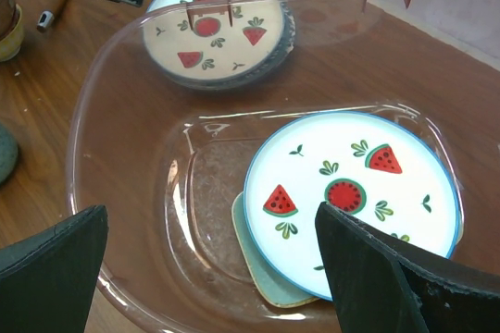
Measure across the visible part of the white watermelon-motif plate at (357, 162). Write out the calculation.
True size ≈ 20.7 cm
Opposite edges: (250, 232), (441, 163)
Size in pixels = √((441 − 250)² + (232 − 163)²) = 203 px
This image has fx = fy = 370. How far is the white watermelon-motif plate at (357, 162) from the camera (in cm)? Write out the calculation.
Depth = focal length × true size ÷ size in pixels = 370 × 20.7 ÷ 203 = 37.7 cm
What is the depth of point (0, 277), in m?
0.08
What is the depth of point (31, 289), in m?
0.09
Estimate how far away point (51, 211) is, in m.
0.47
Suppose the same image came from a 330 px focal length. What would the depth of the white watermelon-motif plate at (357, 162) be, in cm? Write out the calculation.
Depth = focal length × true size ÷ size in pixels = 330 × 20.7 ÷ 203 = 33.7 cm
